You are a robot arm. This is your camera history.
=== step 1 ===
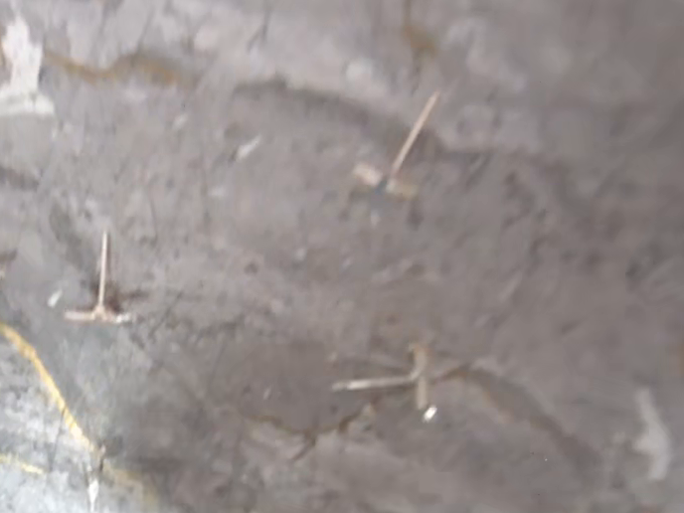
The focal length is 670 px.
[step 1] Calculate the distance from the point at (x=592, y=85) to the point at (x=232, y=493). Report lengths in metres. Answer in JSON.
{"value_m": 0.073}
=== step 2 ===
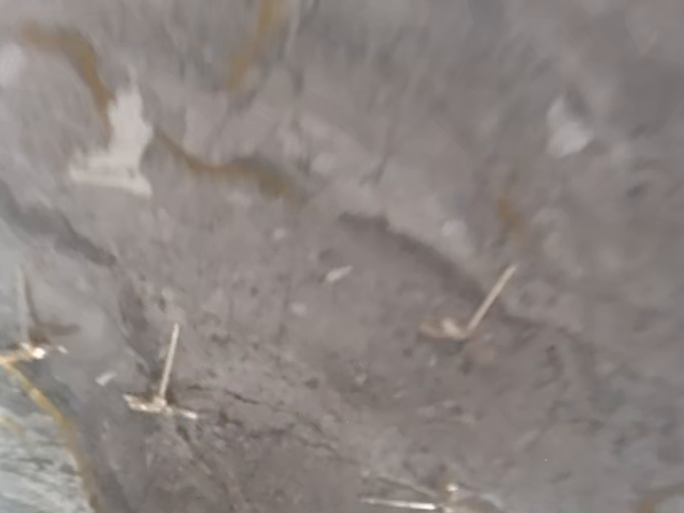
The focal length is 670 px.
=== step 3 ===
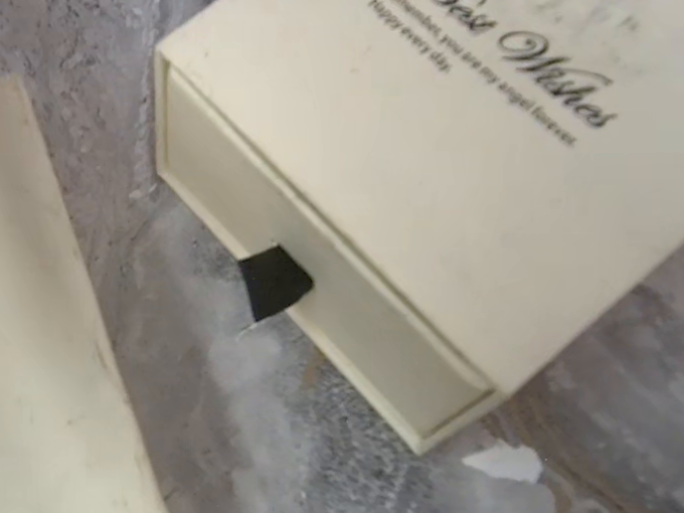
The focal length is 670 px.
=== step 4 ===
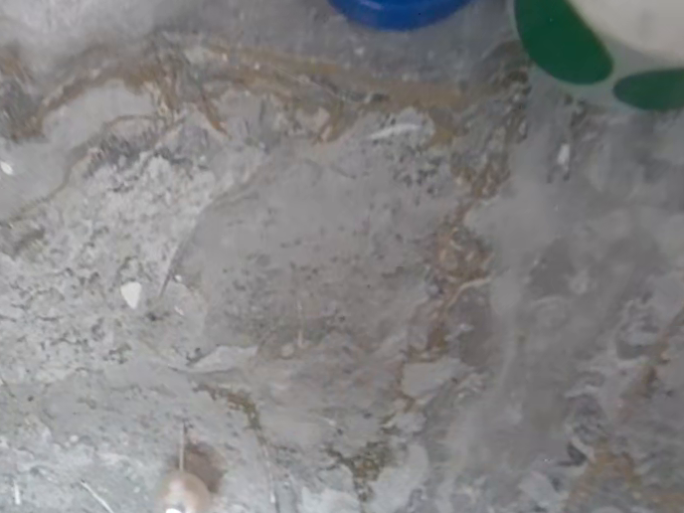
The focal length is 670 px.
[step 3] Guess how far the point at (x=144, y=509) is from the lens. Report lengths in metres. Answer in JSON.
{"value_m": 0.086}
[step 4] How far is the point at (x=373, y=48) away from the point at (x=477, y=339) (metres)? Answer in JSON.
{"value_m": 0.064}
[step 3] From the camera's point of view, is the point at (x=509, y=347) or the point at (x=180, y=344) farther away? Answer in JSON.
{"value": "point at (x=180, y=344)"}
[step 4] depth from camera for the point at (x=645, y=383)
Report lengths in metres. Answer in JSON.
{"value_m": 0.164}
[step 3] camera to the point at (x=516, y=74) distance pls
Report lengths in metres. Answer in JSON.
{"value_m": 0.133}
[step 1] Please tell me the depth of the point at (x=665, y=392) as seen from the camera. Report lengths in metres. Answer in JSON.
{"value_m": 0.114}
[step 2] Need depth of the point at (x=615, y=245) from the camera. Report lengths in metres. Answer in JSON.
{"value_m": 0.121}
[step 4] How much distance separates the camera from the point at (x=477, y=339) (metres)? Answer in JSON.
{"value_m": 0.164}
